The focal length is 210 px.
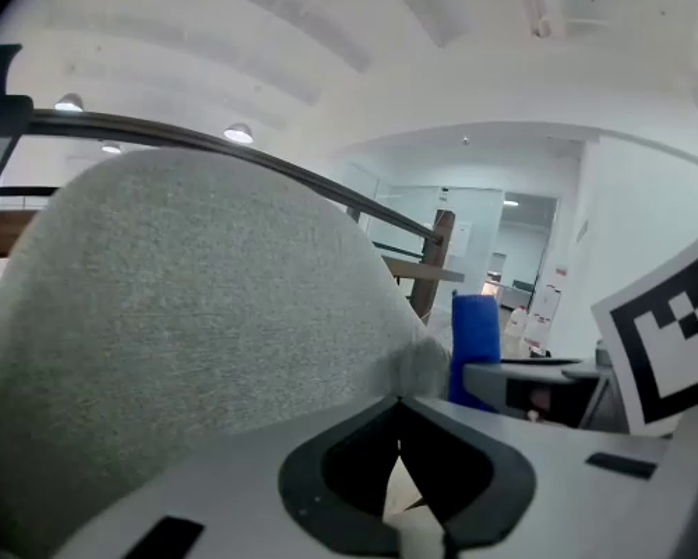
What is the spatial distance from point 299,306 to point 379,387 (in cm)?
11.8

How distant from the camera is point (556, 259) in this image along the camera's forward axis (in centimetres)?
191.7

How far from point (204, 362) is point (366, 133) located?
315.1cm

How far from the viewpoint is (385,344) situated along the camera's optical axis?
0.686 ft

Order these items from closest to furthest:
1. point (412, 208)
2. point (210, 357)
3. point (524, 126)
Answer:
point (210, 357) → point (524, 126) → point (412, 208)

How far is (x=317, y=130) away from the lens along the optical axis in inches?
137.70

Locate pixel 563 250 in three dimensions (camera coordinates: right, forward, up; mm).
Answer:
(2854, 1970, 461)

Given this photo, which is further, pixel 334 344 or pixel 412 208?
pixel 412 208

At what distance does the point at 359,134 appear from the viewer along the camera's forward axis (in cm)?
265.0

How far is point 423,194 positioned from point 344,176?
161.4cm

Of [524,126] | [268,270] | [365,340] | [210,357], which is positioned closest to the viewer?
[210,357]

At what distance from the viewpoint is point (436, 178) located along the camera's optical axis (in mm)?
3677

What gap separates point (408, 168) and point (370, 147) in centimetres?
176.4

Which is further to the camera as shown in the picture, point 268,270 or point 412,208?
point 412,208

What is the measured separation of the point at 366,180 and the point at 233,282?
453.8cm

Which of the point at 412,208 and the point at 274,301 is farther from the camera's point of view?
the point at 412,208

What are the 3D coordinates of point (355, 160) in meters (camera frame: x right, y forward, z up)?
(0.056, 3.769, 2.255)

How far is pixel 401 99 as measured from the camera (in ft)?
7.003

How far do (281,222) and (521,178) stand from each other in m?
3.969

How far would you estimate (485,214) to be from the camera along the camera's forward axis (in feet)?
10.066

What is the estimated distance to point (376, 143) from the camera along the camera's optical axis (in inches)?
101.06

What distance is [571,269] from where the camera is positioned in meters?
1.562

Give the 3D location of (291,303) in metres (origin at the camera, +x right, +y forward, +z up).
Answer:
(-0.047, 0.172, -0.019)
